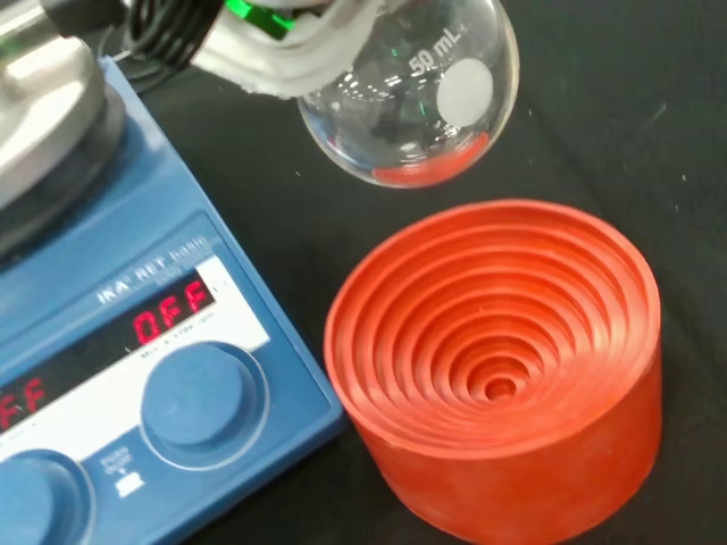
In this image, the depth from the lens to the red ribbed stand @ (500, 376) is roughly 23.4 cm.
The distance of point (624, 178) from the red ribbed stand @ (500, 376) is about 11.7 cm.
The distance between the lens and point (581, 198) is 29.7 cm.
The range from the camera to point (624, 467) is 19.2 cm.
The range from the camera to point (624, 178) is 29.7 cm.
